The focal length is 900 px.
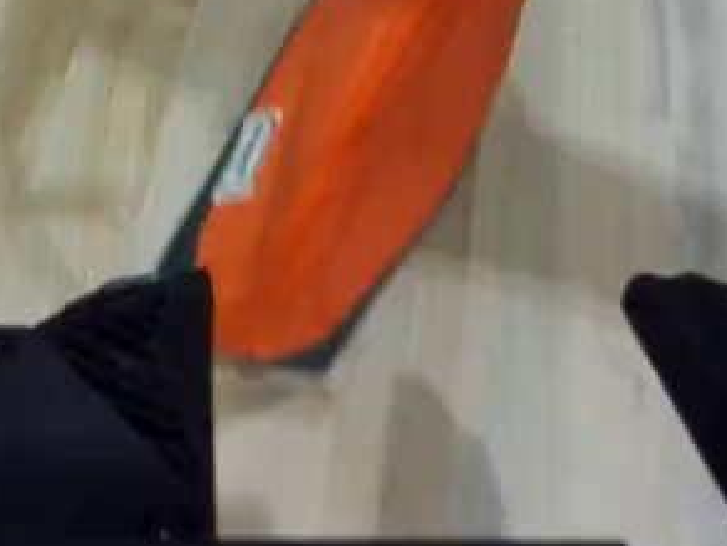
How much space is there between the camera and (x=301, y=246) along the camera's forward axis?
0.282 metres

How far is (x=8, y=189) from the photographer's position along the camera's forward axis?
0.338m

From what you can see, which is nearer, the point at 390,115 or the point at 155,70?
the point at 390,115

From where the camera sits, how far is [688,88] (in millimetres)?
457

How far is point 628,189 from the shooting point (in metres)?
0.424

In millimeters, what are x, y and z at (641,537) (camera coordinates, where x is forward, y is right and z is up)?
(364, 101, -98)

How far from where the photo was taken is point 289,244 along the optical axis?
28.2cm

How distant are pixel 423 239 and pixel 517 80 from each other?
0.099 meters

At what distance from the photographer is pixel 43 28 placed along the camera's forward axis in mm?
369

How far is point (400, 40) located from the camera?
0.294m

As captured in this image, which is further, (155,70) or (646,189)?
(646,189)

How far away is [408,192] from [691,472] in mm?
162

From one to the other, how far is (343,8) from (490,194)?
120mm

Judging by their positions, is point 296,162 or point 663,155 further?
point 663,155

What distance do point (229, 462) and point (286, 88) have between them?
136 mm

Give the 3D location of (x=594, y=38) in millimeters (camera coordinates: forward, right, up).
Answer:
(453, 109, 113)

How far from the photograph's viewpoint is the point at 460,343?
37.1 cm

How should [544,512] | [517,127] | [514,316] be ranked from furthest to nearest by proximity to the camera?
[517,127]
[514,316]
[544,512]

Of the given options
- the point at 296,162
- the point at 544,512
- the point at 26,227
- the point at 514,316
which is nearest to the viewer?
the point at 296,162

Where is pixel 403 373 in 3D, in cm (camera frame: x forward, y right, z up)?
(36.0, 1.4, -3.9)

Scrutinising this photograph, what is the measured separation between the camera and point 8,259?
1.078ft

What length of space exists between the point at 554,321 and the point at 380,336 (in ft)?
0.245

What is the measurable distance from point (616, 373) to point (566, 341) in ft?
0.075
